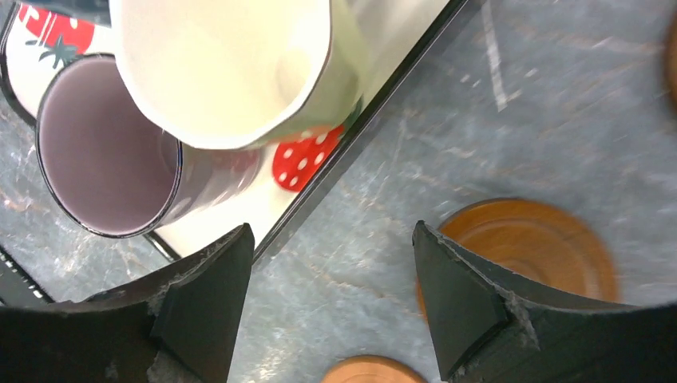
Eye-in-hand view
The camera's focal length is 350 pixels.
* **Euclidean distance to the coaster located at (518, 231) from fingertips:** 11.8 cm.
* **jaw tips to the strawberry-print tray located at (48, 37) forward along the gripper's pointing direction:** 18.3 cm.
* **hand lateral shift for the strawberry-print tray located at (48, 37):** Left: 22.5 cm.
